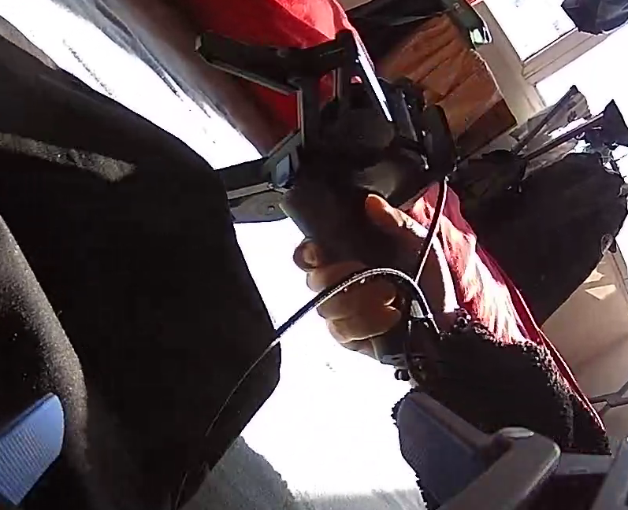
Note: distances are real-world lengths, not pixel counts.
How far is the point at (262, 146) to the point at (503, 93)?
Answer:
Roughly 6.4 ft
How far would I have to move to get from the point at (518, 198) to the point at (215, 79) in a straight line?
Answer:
Roughly 5.3 ft
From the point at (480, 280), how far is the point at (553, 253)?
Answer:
Roughly 3.5 ft
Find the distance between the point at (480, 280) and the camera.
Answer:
Roughly 2.8 ft
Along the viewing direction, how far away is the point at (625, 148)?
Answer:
Roughly 5.9 ft
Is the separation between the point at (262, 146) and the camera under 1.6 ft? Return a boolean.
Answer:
False
